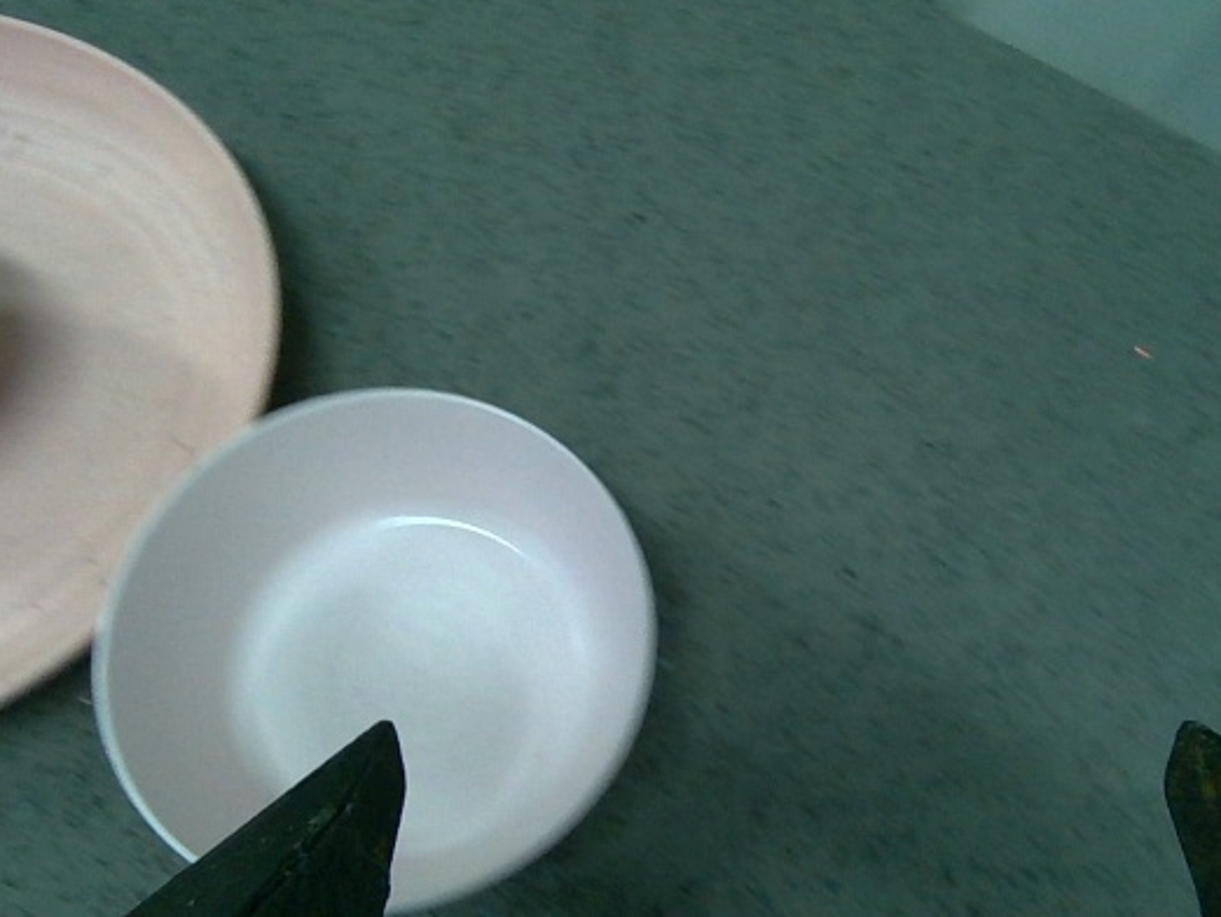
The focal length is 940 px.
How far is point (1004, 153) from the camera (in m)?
0.346
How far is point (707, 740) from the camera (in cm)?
25.4
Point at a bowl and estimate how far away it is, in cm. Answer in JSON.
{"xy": [401, 555], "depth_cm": 25.2}
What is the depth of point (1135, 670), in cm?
27.6
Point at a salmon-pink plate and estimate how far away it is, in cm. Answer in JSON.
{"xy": [111, 279], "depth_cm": 28.1}
